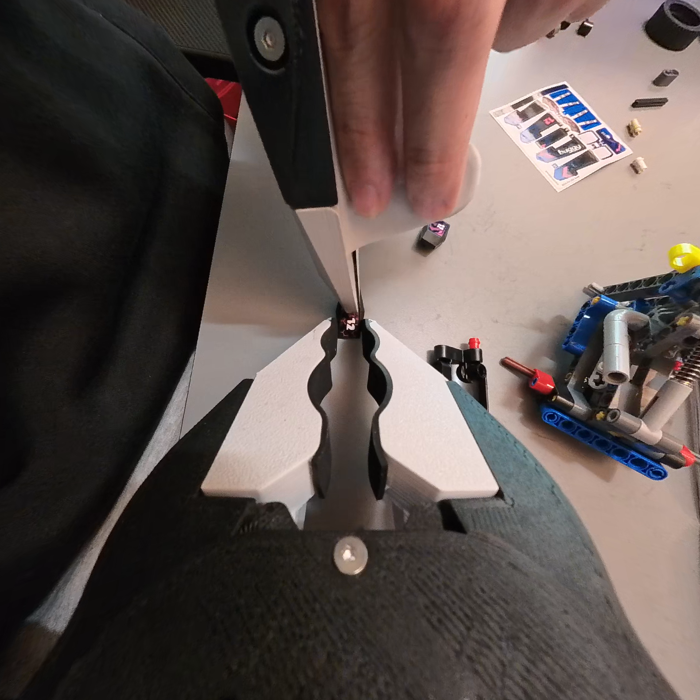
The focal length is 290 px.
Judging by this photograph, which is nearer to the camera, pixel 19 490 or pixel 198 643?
pixel 198 643

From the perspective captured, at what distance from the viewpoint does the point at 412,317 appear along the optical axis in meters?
0.16

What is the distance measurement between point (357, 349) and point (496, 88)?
0.774ft

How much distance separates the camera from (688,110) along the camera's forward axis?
243 millimetres

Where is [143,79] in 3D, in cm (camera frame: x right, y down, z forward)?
(-11.0, -14.4, 15.6)

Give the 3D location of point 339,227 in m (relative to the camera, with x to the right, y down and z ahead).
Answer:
(-0.003, -0.039, 0.093)

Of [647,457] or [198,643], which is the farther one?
[647,457]

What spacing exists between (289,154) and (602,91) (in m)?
0.32

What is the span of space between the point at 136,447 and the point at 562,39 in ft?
1.43

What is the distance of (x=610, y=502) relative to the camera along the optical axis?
0.482 feet

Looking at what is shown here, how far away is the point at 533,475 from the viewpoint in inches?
2.62

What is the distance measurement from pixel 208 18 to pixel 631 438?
1.344ft

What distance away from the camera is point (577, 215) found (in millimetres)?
197

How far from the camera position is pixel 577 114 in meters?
0.22

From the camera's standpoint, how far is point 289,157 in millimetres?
74

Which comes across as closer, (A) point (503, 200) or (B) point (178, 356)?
(B) point (178, 356)

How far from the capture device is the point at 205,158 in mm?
179
